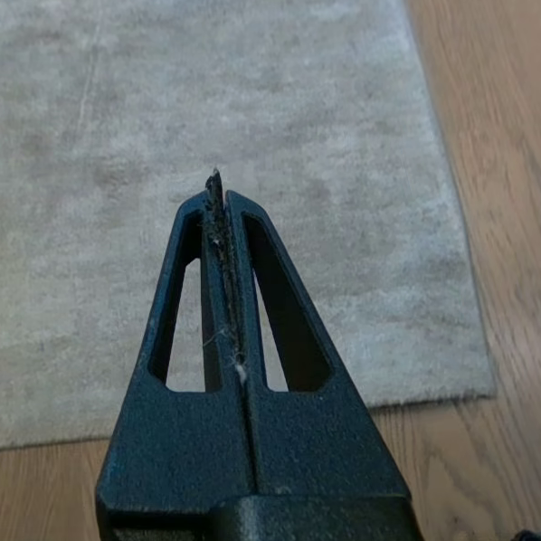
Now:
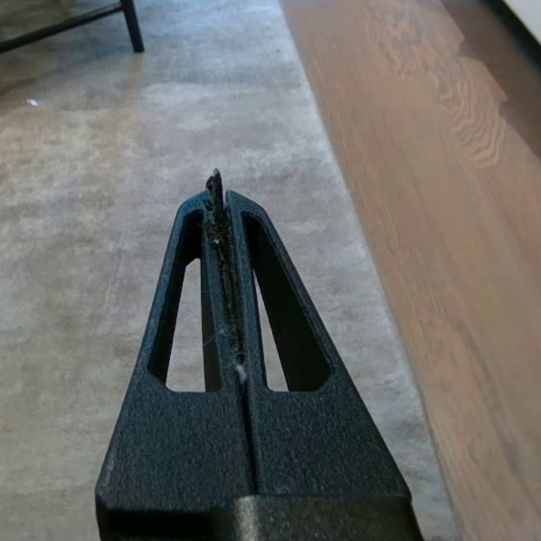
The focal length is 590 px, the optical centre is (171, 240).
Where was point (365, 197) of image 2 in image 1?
out of view
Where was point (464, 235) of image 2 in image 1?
[538, 19]
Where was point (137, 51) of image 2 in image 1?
out of view
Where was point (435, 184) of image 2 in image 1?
out of view
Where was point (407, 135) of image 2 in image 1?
out of view
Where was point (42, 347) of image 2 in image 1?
[6, 175]
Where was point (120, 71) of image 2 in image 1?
out of view
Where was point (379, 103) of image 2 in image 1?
out of view
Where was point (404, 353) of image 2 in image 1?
[449, 174]
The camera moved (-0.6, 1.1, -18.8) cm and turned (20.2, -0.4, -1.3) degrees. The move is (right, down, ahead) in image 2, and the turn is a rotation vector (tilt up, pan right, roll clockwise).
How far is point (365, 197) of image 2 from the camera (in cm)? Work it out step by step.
Match in image 1: out of view, so can't triangulate
Depth ≈ 111.6 cm
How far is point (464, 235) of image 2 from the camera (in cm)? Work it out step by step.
Match in image 1: (538, 19)
Lens distortion: small
With the camera's turn undone = (538, 19) rotated by (-20.2, 0.4, 1.3) degrees = (523, 244)
Parallax in x = 523 − 464 = 59 px
Pixels from centre = 523 − 171 = 352 px
Depth = (focal length × move right − pixels from centre × move ahead) / parallax = (590 × (-0.6) − 352 × (-18.8)) / 59 = (-354 − (-6617.6)) / 59 = 6263.6 / 59 = 106.2 cm
